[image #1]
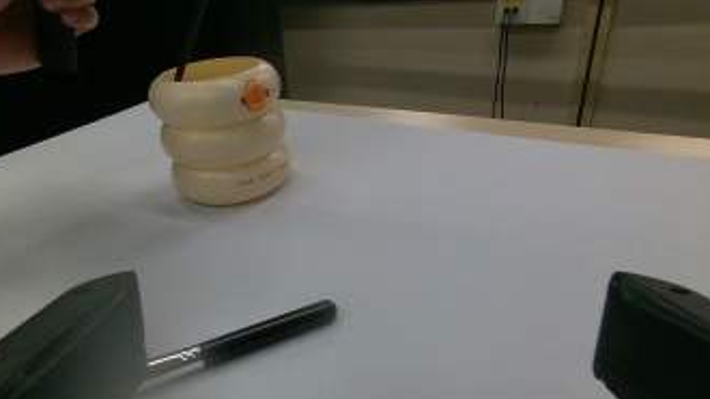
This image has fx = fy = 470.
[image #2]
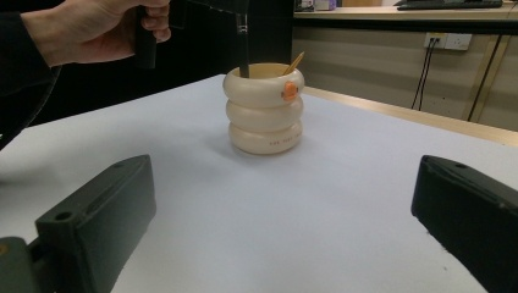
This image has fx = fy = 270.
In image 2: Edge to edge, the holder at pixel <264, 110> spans 0.097 m.
